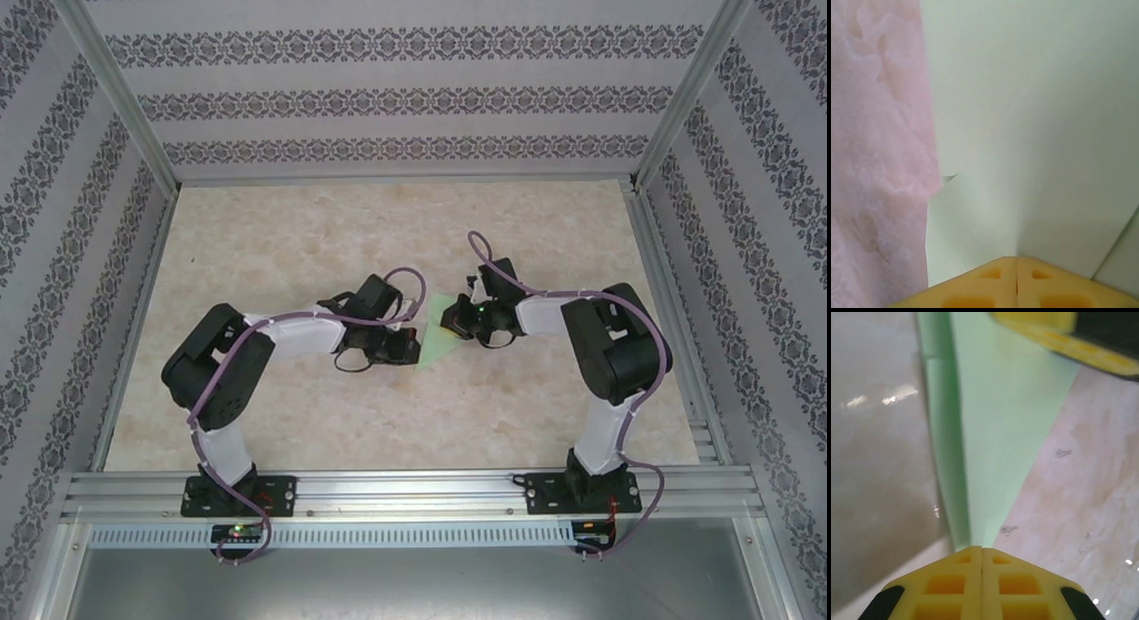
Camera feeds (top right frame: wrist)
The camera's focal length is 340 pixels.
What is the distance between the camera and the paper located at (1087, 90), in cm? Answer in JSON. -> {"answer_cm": 6.0}
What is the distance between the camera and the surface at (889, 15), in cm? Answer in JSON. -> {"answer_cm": 10.9}
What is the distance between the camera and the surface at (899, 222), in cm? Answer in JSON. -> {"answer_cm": 14.8}
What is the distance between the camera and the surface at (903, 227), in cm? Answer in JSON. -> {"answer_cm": 14.7}
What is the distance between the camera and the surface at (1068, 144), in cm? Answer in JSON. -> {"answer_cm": 6.7}
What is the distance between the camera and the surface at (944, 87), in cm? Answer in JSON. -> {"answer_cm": 9.6}
